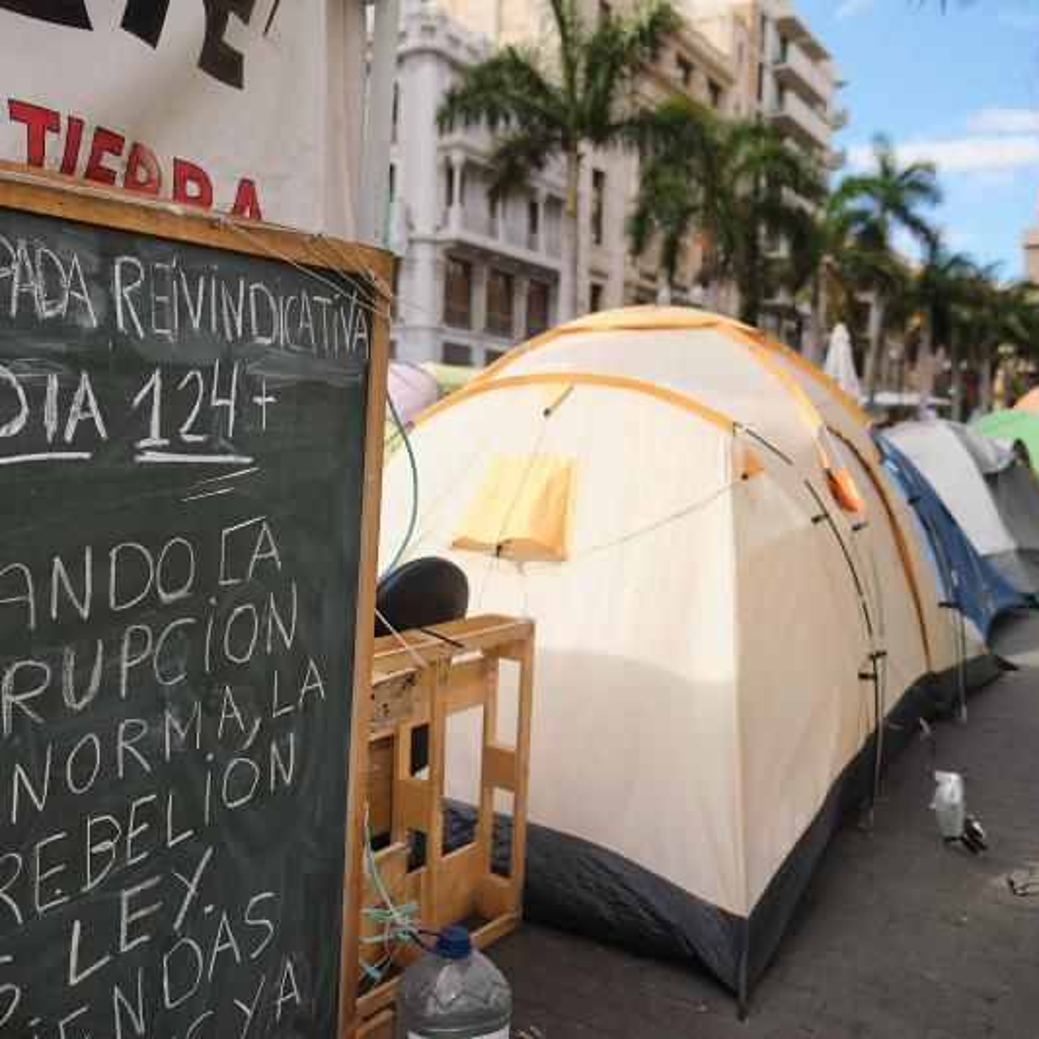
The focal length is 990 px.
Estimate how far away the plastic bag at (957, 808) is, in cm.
447.3
